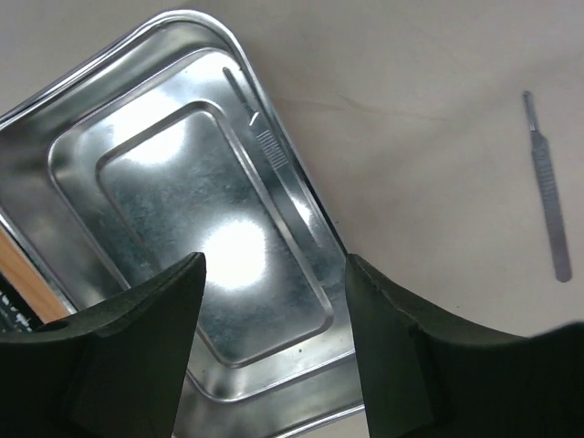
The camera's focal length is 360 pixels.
- Give me the range from the camera to the shiny steel tray at (183,174). In inches, please.
- about 8.7 inches
- In terms of distance to the camera, which is greater: the spot at pixel (441,401) or the beige cloth wrap at (429,109)?
- the beige cloth wrap at (429,109)
- Give me the range from the camera to the spot at pixel (69,157). In inches, please.
- about 8.7 inches
- So how far away from us is the slim ridged steel handle at (547,187) in this picture in inches?
- about 8.3 inches
- Which is the more distant of the spot at pixel (101,127) and the spot at pixel (99,348)?
- the spot at pixel (101,127)
- Camera-to-spot at pixel (213,131) range in inches?
- about 8.4 inches
- Looking at this photo, what's the depth of the spot at pixel (536,207) in inches?
- about 8.5 inches
